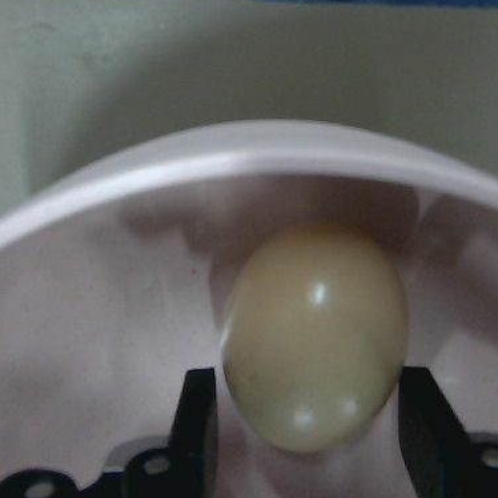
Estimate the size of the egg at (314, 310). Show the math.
True size ≈ 4.9 cm
Endpoints: (314, 223), (314, 450)
Size in the image = 450 - 223 = 227 px
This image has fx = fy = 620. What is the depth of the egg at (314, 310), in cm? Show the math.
Depth = focal length × true size / size in the image = 620 × 4.9 / 227 = 13.4 cm
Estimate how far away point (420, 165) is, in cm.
7.9
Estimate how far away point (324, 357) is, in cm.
12.8
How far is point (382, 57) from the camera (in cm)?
14.4
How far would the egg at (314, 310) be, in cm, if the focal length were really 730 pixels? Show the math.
Depth = focal length × true size / size in the image = 730 × 4.9 / 227 = 15.8 cm
